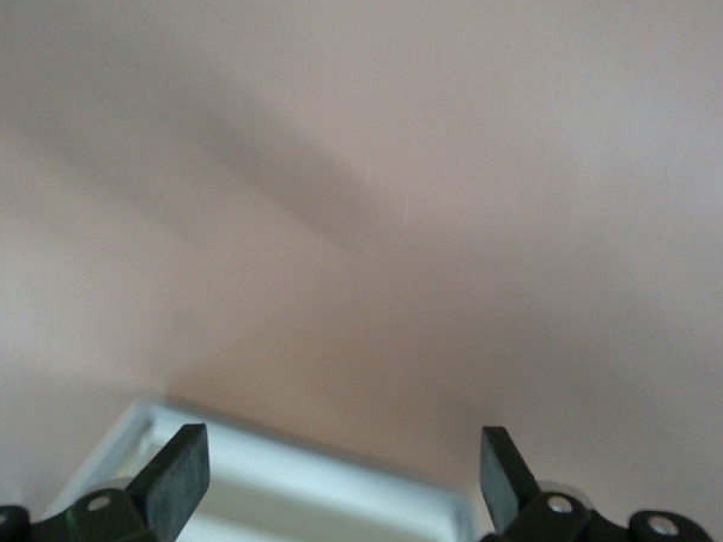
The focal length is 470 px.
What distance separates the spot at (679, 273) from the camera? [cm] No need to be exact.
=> 29 cm, roughly.
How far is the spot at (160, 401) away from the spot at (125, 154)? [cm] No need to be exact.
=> About 19 cm apart.
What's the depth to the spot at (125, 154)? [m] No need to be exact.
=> About 0.29 m from the camera.
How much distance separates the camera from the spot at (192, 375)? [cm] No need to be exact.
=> It's about 36 cm away.
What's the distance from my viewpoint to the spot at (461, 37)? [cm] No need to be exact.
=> Close to 25 cm.
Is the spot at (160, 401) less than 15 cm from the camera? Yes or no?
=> No
